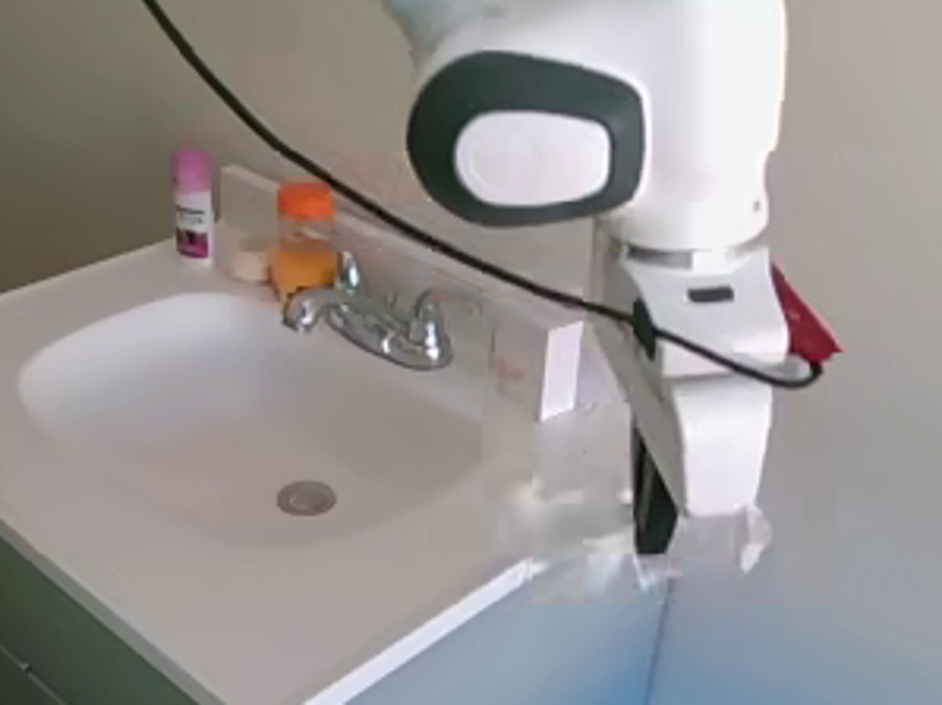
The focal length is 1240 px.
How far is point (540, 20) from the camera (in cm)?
55.4
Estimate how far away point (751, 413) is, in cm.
59.2
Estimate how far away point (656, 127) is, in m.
0.564
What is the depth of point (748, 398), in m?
0.591
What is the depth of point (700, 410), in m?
0.590
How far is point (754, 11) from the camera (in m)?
0.538
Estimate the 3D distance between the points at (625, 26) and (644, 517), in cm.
28.6
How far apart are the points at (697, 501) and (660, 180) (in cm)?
15.6
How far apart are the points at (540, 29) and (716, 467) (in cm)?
22.0
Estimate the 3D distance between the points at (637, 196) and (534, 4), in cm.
9.9
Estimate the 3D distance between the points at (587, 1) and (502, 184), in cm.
8.7
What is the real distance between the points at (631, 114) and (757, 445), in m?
0.168
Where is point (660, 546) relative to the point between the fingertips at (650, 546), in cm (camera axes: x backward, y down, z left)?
1.1, 0.0, -0.4
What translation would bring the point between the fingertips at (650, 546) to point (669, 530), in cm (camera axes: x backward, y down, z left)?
2.0, -1.0, -0.8
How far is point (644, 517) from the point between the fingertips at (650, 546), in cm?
3.7
